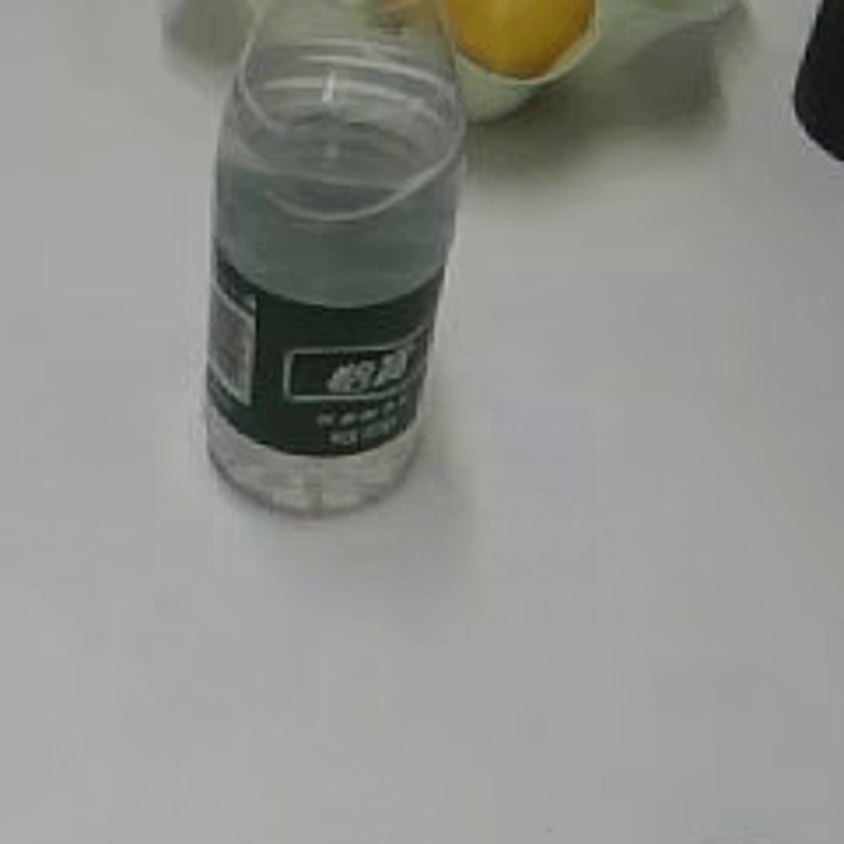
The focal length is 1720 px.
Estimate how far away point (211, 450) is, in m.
0.464
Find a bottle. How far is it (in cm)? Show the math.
Pixel: (341, 134)
Endpoints: (217, 160), (458, 182)
Size in pixels = sqrt((458 - 217)^2 + (182 - 160)^2) = 242 px
True size: about 5.5 cm
Distance from the camera = focal length * true size / size in pixels = 1720 * 5.5 / 242 = 39.1 cm
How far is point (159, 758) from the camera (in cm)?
40.7
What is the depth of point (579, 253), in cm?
53.6
